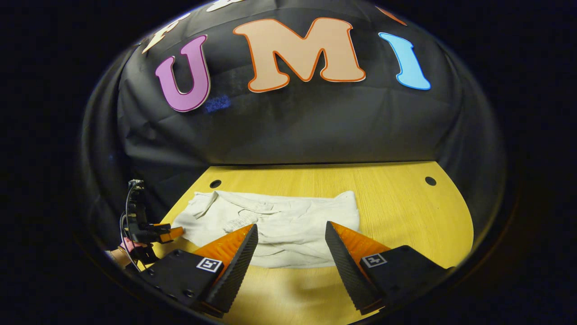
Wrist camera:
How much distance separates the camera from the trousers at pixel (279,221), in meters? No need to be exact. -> 0.36
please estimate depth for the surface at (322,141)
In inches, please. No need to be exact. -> 20
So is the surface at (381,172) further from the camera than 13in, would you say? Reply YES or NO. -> YES.
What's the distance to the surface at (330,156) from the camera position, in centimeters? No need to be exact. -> 55
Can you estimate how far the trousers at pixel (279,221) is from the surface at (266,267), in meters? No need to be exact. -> 0.15
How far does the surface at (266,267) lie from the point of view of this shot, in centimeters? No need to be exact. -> 26
